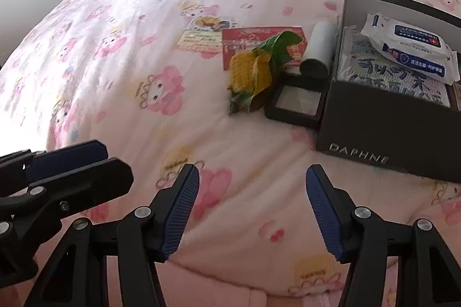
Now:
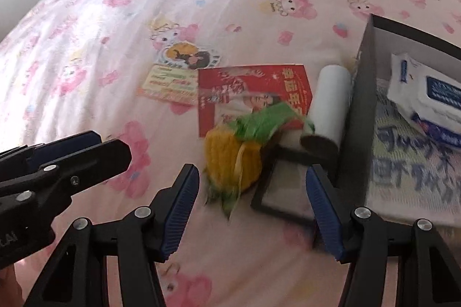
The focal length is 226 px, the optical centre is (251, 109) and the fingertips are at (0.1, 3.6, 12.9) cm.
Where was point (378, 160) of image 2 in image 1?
[359, 78]
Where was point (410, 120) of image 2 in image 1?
[383, 51]
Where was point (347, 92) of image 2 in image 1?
[333, 39]
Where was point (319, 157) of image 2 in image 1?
[313, 76]
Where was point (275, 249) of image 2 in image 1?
[285, 142]
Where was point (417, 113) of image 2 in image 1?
[387, 45]
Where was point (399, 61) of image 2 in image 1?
[373, 16]
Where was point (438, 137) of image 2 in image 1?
[408, 63]
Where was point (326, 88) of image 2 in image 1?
[317, 35]
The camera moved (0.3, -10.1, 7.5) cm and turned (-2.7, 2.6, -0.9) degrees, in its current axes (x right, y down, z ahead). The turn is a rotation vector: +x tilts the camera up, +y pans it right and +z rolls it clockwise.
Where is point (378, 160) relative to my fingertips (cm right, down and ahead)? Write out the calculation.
In image 1: (359, 78)
Lens distortion: too large to triangulate
Depth by eye ~ 19.2 cm
Right of the camera ~ 12.4 cm
Down from the camera ~ 5.0 cm
Offset = (right, down, depth) - fingertips = (12.4, 5.0, 19.2) - (0.1, 3.6, 12.9) = (12.3, 1.4, 6.3) cm
Between the fingers? no
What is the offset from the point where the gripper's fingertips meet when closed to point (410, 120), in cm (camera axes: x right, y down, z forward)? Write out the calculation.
In image 1: (383, 51)
Lens distortion: too large to triangulate
Depth by eye ~ 19.4 cm
Right of the camera ~ 16.6 cm
Down from the camera ~ 1.1 cm
Offset = (right, down, depth) - fingertips = (16.6, 1.1, 19.4) - (0.1, 3.6, 12.9) = (16.5, -2.5, 6.5) cm
Between the fingers? no
